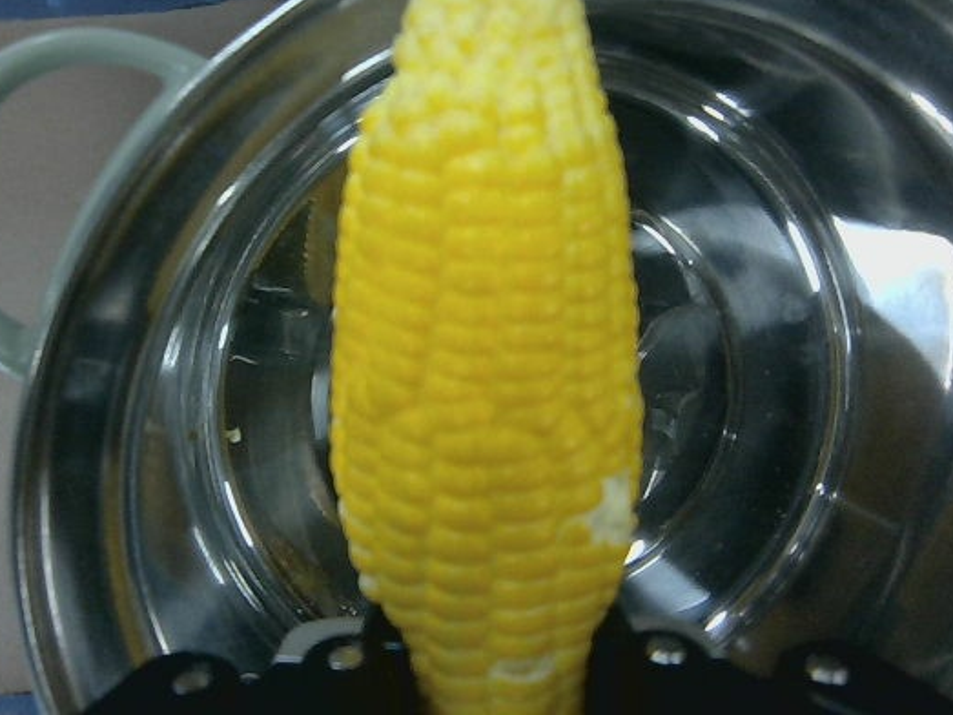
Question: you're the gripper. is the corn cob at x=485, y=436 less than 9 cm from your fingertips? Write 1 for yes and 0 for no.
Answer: 1

